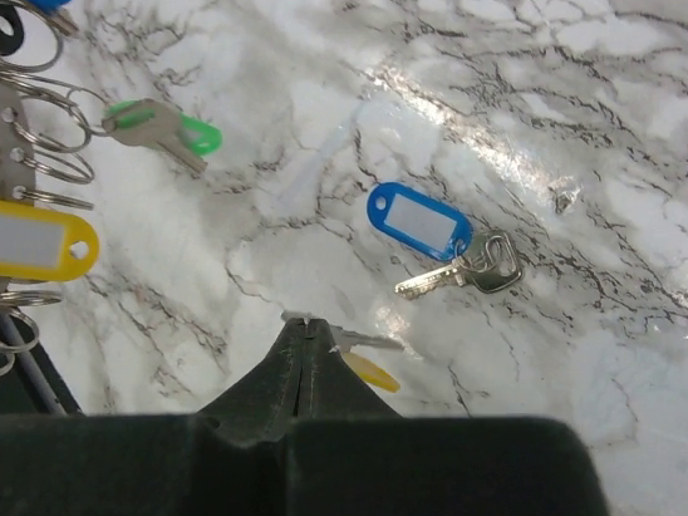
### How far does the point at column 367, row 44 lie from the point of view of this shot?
Depth: 22.7 centimetres.

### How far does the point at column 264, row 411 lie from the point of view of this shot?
Depth: 8.0 centimetres.

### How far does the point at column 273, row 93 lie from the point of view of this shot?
Depth: 24.9 centimetres.

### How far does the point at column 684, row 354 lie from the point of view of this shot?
Depth: 17.1 centimetres.

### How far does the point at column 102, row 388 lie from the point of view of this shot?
Depth: 30.1 centimetres.

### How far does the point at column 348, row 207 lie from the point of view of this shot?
Depth: 22.9 centimetres.

